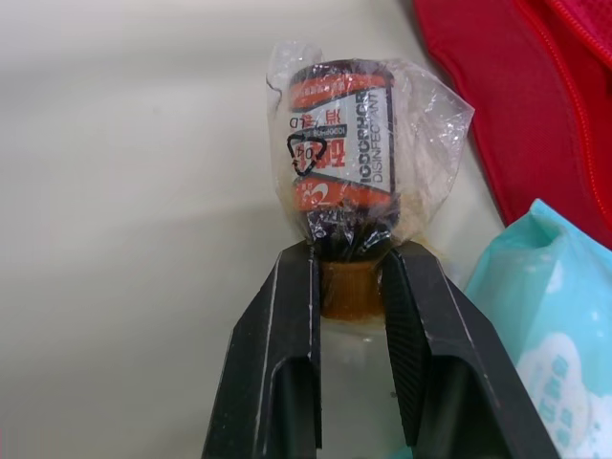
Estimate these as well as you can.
> What is the distance between the camera and the point at (x=350, y=285)?
approximately 0.084 metres
> i need the depth for the point at (x=431, y=150)
approximately 0.091 metres
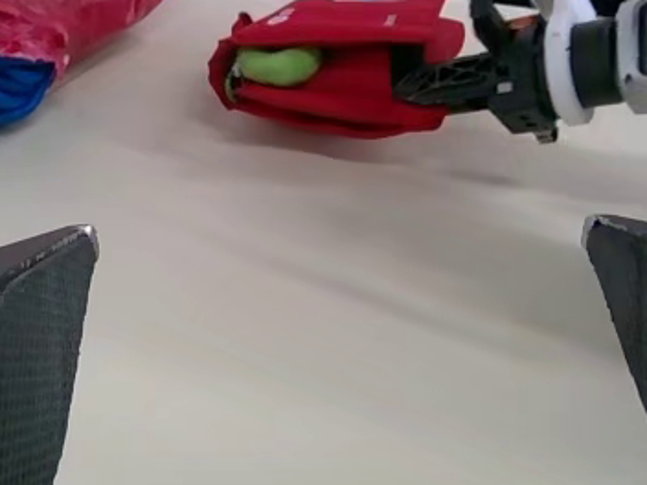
> What is the distance between the camera and the point at (x=304, y=237)?
approximately 0.398 metres
> i need the depth for the point at (x=339, y=85)
approximately 0.446 metres
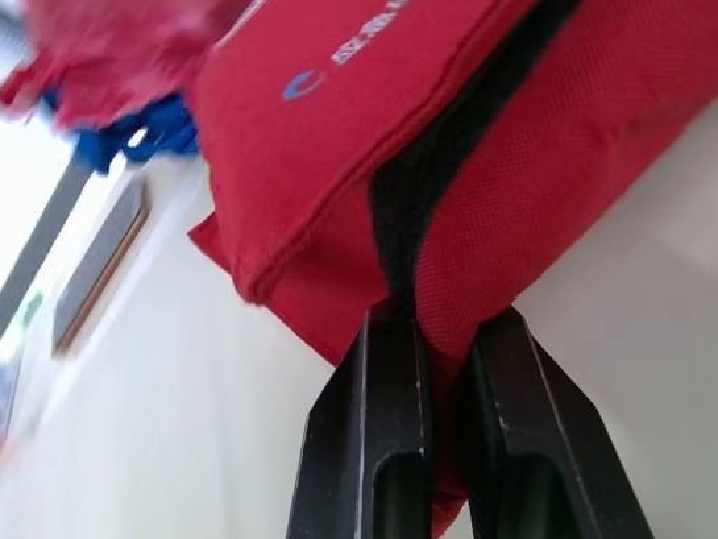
> What is the distance between the camera and the point at (x=171, y=197)?
approximately 0.405 metres
> i need the depth for the point at (x=92, y=351)
approximately 0.415 metres
